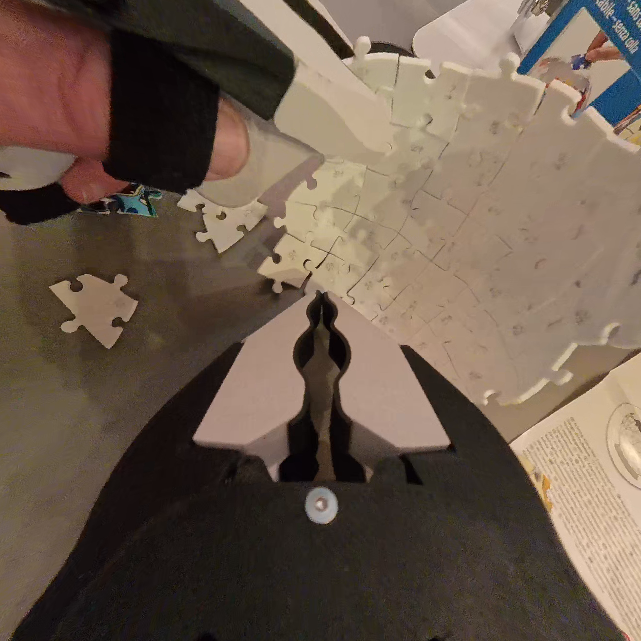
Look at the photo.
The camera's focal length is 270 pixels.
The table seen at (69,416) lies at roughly 121 millimetres from the camera.
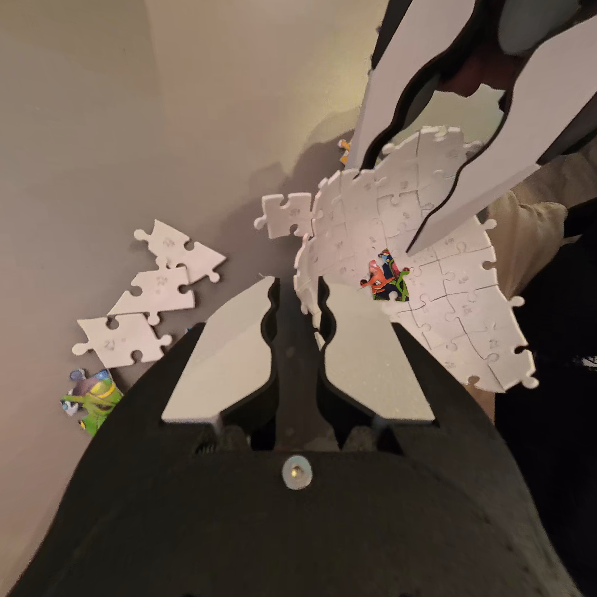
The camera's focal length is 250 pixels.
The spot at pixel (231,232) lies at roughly 152 millimetres from the camera.
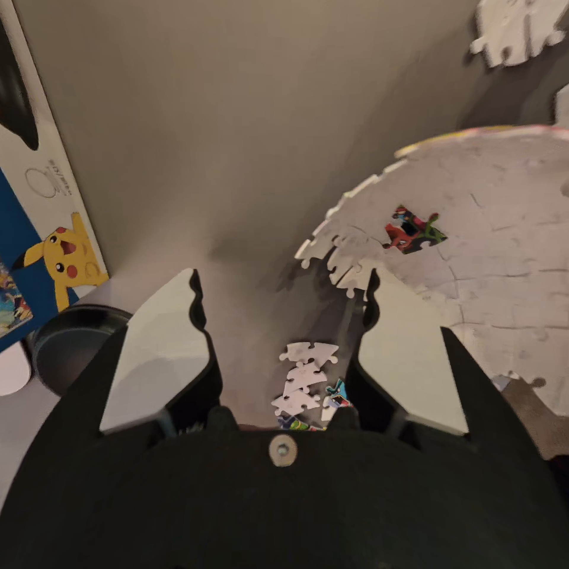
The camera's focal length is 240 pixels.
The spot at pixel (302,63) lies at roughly 117 millimetres from the camera.
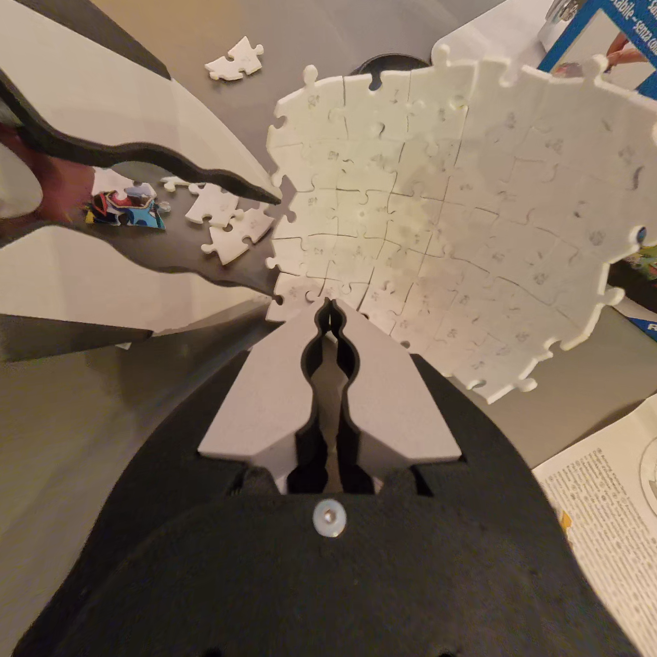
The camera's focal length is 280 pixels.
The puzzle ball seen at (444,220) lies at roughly 128 millimetres from the camera.
